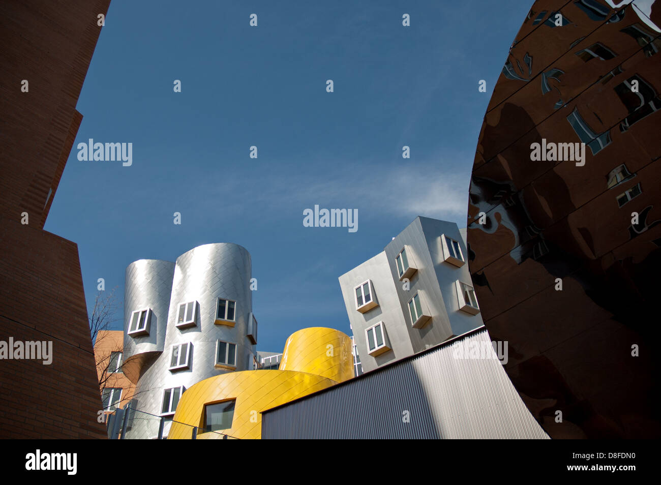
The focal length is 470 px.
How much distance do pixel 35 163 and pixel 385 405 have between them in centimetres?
1231

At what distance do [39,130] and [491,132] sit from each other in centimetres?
953

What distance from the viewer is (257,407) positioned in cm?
2173

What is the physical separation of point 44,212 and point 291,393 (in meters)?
15.5

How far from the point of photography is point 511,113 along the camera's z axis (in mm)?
8867

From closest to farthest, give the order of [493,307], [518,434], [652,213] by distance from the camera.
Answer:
[652,213], [493,307], [518,434]

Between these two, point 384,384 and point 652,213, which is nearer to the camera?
point 652,213

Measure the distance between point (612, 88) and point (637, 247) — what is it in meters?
2.88

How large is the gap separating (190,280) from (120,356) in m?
12.1

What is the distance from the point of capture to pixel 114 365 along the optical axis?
39.5 meters

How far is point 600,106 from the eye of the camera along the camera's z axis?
8.22 metres

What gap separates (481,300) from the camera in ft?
32.4

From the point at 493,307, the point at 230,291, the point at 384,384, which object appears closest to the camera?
the point at 493,307

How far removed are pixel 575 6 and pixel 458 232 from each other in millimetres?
22936

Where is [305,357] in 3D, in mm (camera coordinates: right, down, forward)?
(-1719, 7830, 31922)

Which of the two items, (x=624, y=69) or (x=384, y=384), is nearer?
(x=624, y=69)

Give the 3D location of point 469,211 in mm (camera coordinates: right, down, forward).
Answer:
(2867, -636, 9672)

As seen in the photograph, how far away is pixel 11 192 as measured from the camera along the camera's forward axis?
885 cm

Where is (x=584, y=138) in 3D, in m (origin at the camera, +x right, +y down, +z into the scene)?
(4.61, -1.89, 8.48)

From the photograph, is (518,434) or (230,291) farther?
(230,291)

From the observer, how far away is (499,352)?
9.83m

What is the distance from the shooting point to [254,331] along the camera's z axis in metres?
35.4
